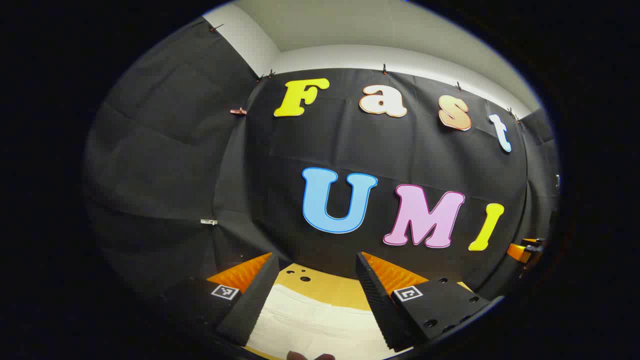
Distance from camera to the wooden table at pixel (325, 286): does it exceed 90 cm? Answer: nope
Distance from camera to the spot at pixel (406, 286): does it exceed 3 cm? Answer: yep
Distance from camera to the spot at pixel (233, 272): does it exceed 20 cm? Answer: nope
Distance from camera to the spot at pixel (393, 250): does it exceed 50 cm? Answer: yep
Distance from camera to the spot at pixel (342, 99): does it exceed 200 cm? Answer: nope
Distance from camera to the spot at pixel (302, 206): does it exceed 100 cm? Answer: nope
